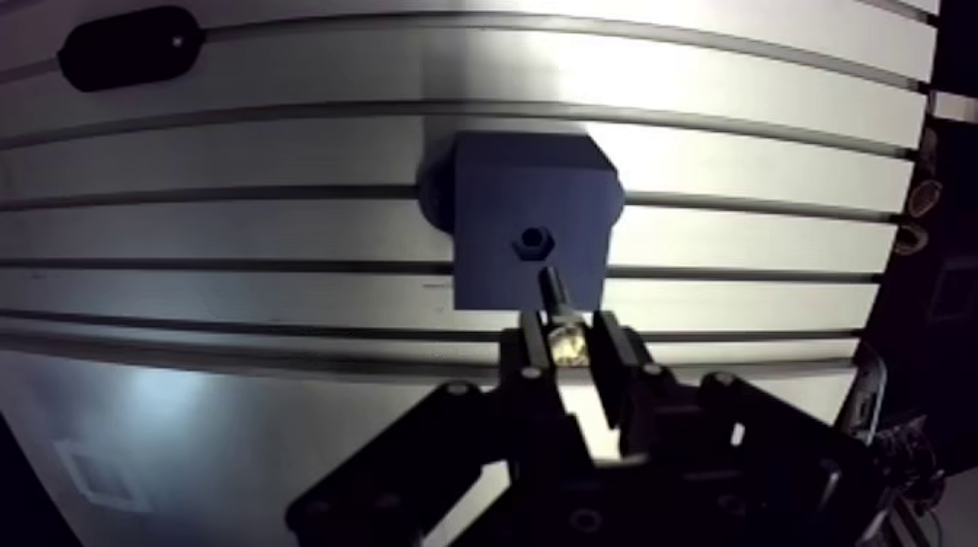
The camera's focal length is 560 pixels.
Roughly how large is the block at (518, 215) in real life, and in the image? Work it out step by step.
Real span ≈ 9.5 cm
Edge pixels: (516, 310), (521, 131)
Span in the image = √((521 - 516)² + (310 - 131)²) = 179 px
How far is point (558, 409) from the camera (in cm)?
11.6
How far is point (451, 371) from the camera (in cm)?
38.0
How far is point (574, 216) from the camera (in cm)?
25.4
